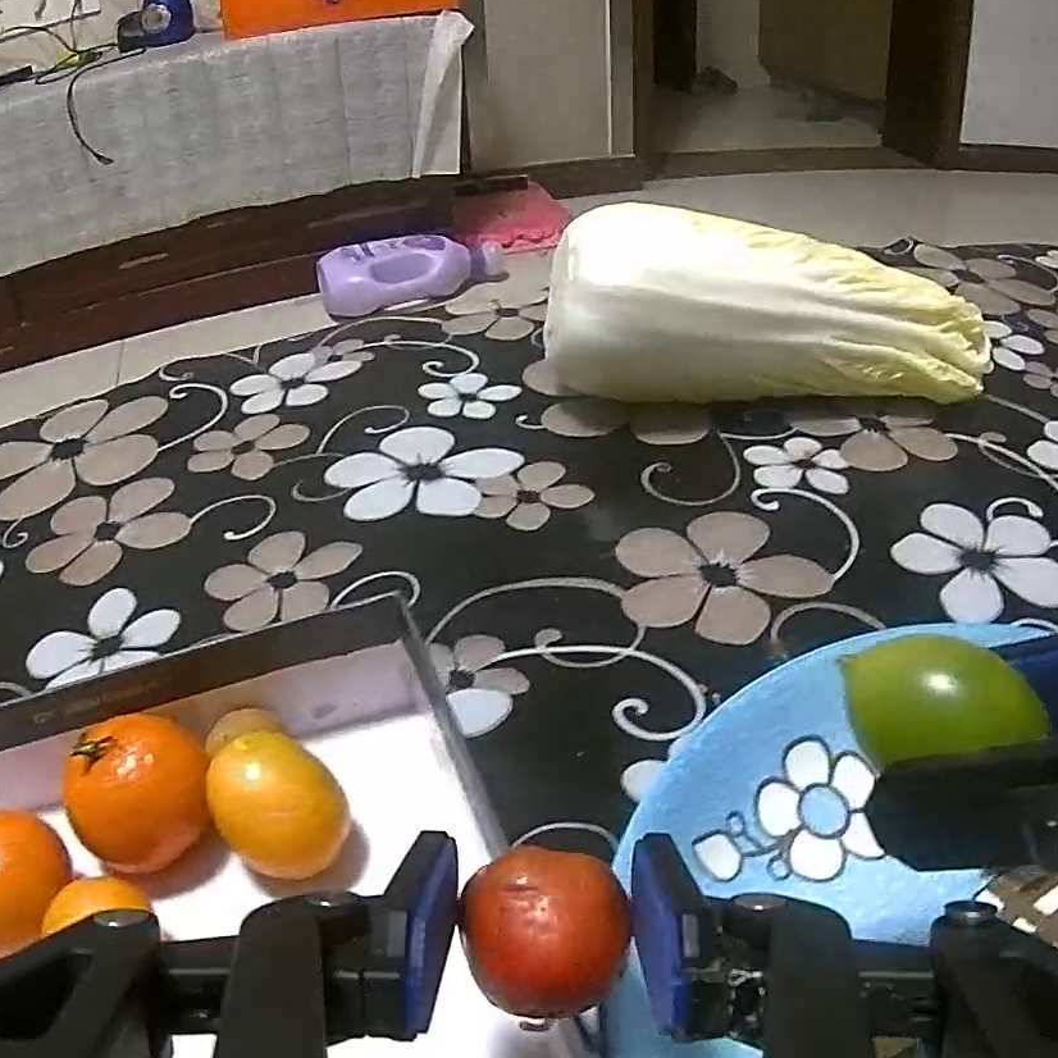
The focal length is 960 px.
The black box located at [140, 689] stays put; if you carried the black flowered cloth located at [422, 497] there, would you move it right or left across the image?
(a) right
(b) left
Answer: (b) left
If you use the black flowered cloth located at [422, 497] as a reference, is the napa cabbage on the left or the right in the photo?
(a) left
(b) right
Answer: (b) right
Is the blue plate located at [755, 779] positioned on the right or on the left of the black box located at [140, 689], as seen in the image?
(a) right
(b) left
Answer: (a) right
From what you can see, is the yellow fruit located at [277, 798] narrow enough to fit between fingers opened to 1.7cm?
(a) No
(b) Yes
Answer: (a) No
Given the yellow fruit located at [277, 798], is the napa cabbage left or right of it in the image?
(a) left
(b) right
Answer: (b) right
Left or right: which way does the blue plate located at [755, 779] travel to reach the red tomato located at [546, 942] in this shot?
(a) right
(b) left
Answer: (b) left
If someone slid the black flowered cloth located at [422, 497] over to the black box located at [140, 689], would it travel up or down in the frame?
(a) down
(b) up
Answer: (a) down
